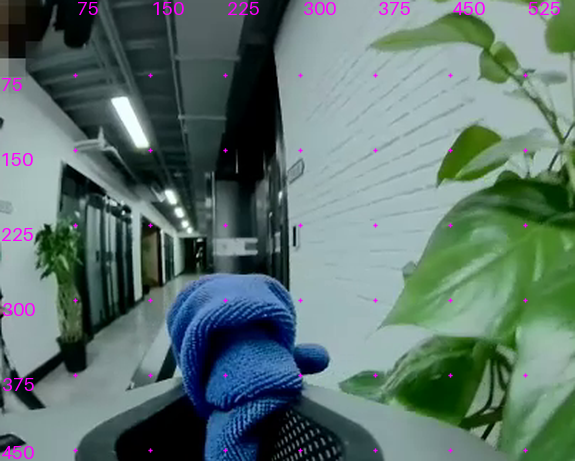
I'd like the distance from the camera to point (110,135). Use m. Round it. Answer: Around 2.9 metres.
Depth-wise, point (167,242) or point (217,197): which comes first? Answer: Point (217,197).
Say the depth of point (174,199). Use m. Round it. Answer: Around 4.9 metres.
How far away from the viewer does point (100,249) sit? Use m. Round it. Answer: Around 3.3 metres.
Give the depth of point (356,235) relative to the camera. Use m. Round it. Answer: Around 1.0 metres.
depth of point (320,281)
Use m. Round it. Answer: Around 1.3 metres.
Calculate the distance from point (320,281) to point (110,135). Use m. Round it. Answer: Around 4.0 metres.
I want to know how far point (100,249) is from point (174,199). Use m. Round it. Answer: Around 2.2 metres.
